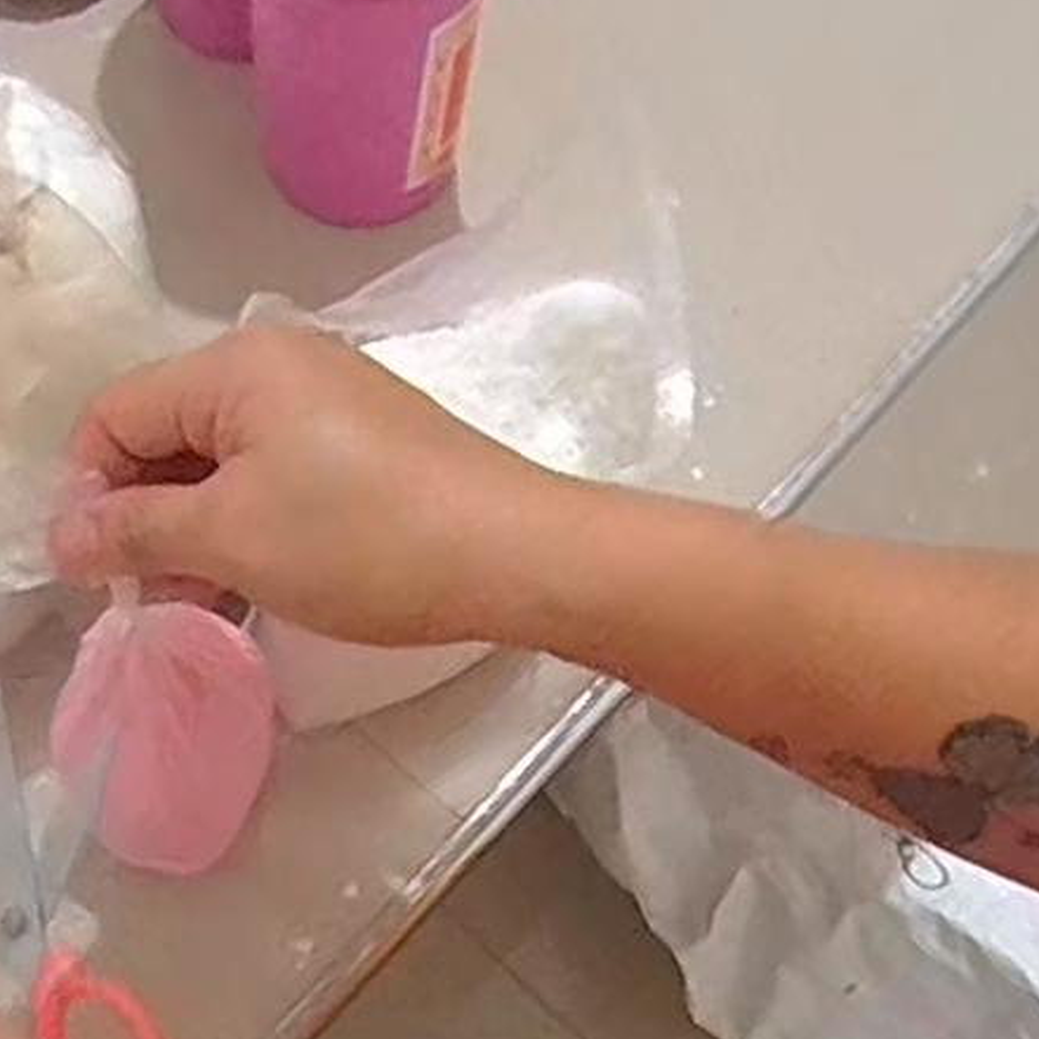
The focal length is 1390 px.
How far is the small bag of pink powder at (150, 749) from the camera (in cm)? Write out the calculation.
Endpoints: (207, 607), (121, 863)
Real size ≈ 8.0 cm
Apparent size = √((207 − 121)² + (863 − 607)²) = 270 px
Depth = focal length × real size / apparent size = 1390 × 8.0 / 270 = 41.2 cm
